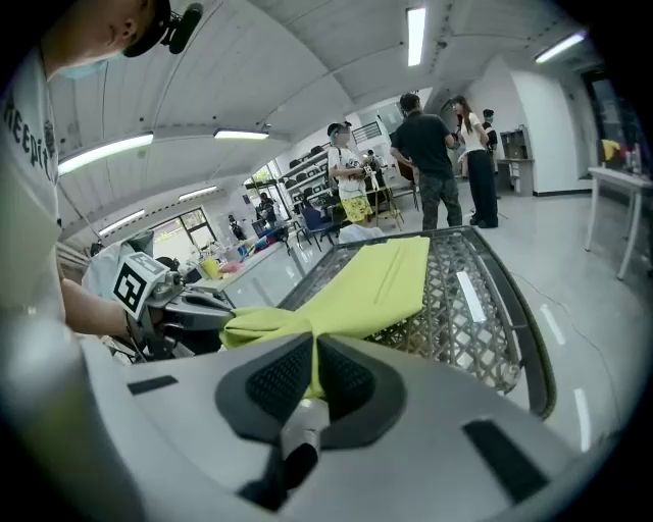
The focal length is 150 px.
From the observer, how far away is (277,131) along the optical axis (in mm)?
2915

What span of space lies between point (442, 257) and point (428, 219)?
119.3 cm

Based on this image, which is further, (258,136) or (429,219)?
(258,136)

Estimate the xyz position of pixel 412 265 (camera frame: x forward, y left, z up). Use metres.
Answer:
(0.371, -0.249, -0.012)

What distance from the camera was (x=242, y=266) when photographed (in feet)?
2.317

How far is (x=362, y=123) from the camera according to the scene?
583.4cm

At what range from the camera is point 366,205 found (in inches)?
62.97

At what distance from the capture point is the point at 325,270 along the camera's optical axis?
0.602m

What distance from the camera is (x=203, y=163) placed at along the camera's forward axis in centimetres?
267.4

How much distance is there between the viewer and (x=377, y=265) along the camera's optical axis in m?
0.443

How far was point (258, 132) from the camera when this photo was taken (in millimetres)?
2205

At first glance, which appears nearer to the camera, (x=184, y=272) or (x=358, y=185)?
(x=184, y=272)

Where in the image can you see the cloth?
(378, 280)

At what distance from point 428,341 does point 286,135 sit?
466.9 cm

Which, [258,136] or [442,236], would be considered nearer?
[442,236]

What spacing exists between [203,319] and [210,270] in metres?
0.598

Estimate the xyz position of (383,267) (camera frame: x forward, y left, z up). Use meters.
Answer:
(0.423, -0.185, -0.019)

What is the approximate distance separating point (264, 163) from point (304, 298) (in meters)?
4.998
